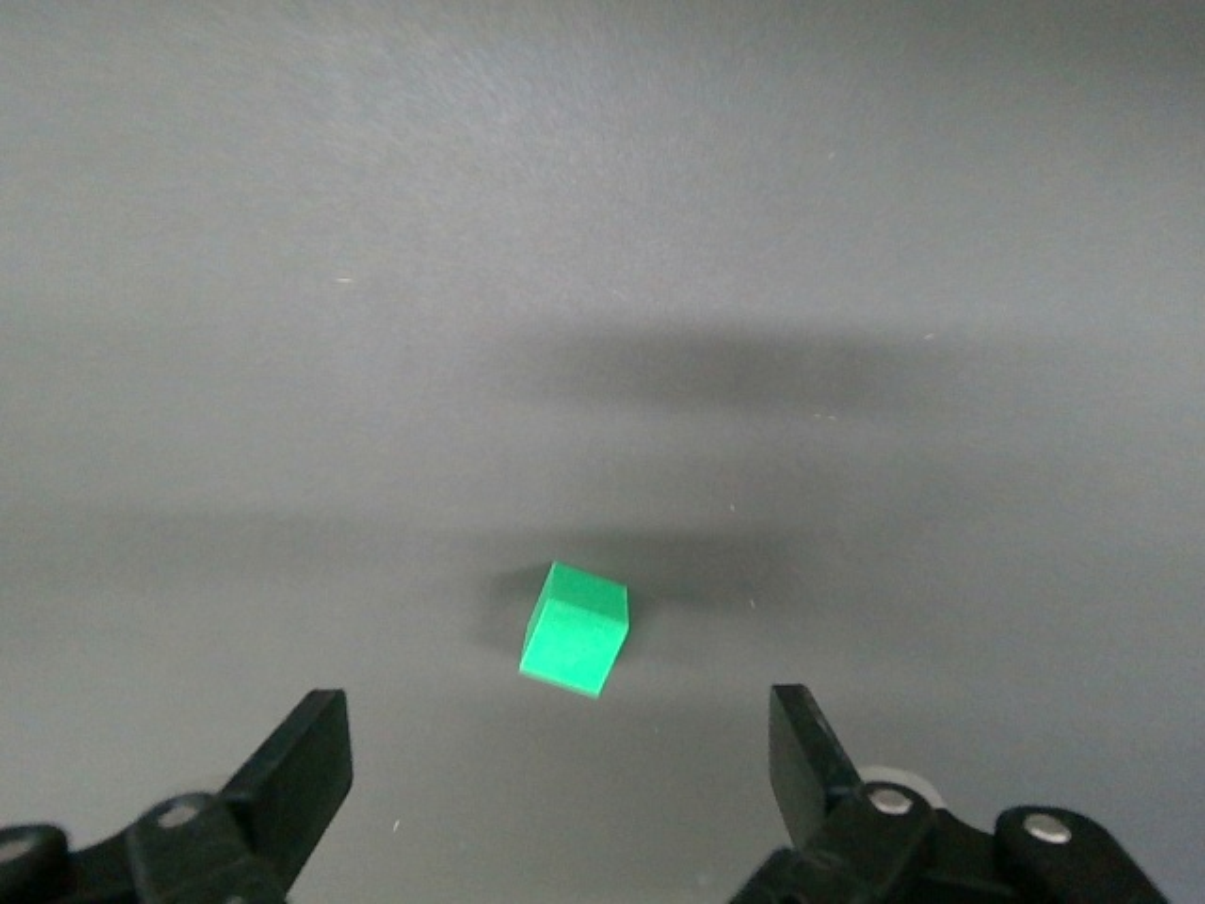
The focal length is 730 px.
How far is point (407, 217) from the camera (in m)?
0.273
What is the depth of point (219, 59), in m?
0.257
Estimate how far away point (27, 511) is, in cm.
30.6
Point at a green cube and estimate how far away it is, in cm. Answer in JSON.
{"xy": [578, 620], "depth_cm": 28.3}
